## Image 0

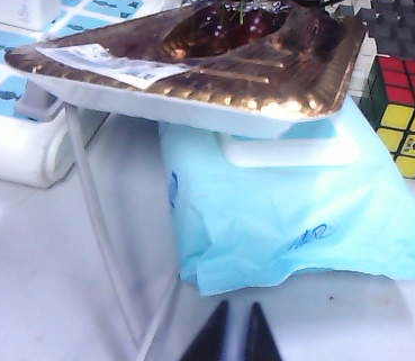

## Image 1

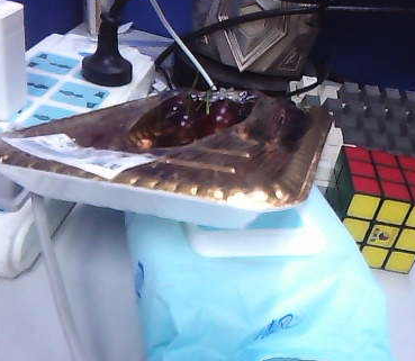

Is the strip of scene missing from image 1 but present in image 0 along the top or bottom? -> bottom
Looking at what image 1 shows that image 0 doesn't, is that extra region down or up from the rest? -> up
